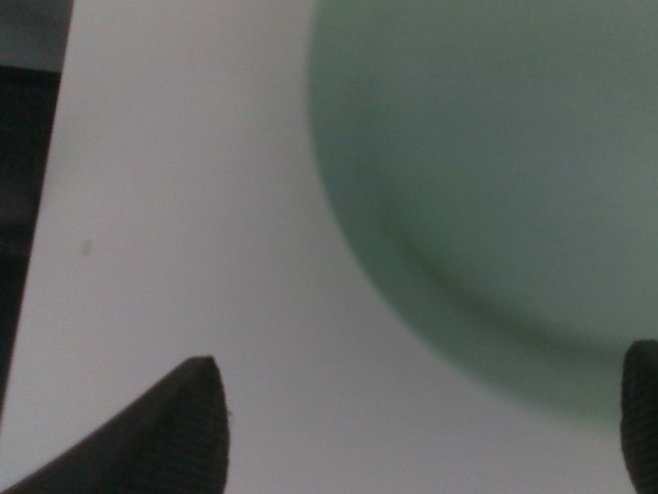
right shift needed to reach the mint green bowl @ [596, 163]? Write 1 for yes and 0 for no.
1
How far forward must the end effector still travel before its fingertips draw level with the mint green bowl @ [596, 163]?
About 10.5 centimeters.
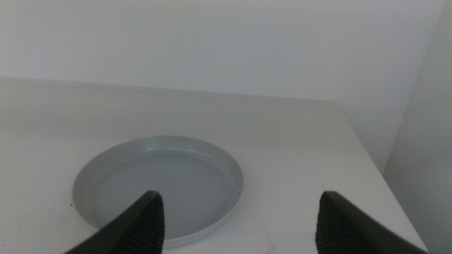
right shift needed to reach the grey bowl @ [159, 186]? Write 1 for yes and 0 for no.
0
How far forward must the end effector still travel before its fingertips draw level with the grey bowl @ [159, 186]?
About 23.5 centimeters.
